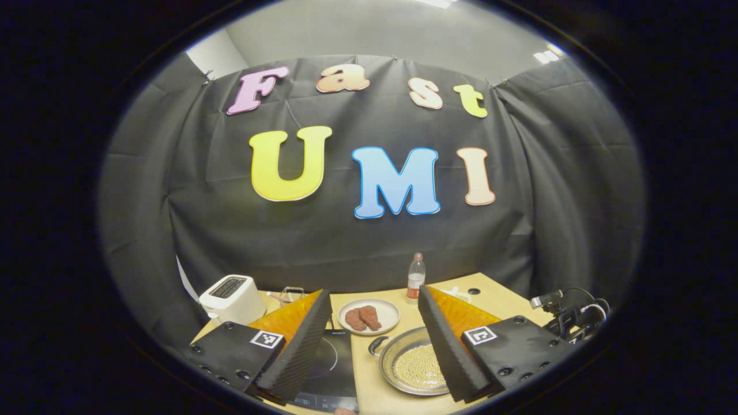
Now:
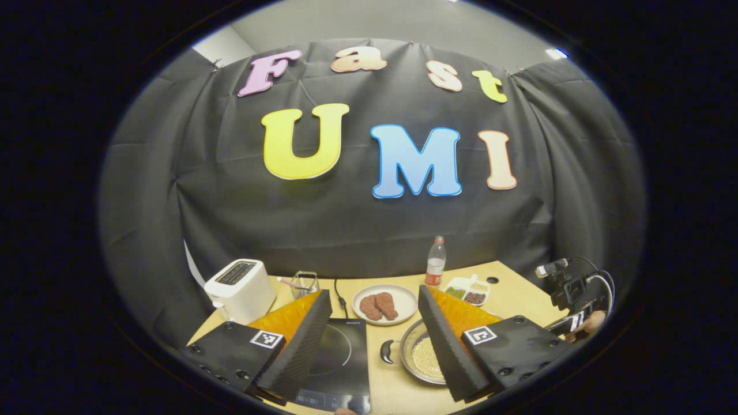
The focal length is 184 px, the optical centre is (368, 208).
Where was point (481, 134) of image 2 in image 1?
[459, 151]
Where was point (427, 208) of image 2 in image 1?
[407, 227]
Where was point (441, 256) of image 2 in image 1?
[421, 271]
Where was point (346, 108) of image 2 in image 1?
[329, 131]
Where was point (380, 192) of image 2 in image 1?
[361, 213]
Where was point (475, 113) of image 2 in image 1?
[455, 130]
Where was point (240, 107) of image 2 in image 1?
[229, 125]
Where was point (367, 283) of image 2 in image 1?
[352, 298]
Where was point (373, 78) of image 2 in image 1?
[356, 98]
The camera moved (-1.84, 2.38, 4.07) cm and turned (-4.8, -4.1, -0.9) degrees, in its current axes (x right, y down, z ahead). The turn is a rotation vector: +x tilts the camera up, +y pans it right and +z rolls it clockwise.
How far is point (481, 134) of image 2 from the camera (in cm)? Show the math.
In image 1: (459, 151)
Lens distortion: too large to triangulate
Depth ≈ 61.1 cm
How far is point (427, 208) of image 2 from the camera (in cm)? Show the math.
In image 1: (407, 227)
Lens distortion: small
With the camera's turn undone = (407, 227) rotated by (4.8, 4.1, 0.9) degrees = (421, 212)
Disparity in x = 421 - 427 = -6 px, too small to triangulate
Depth ≈ 66.5 cm
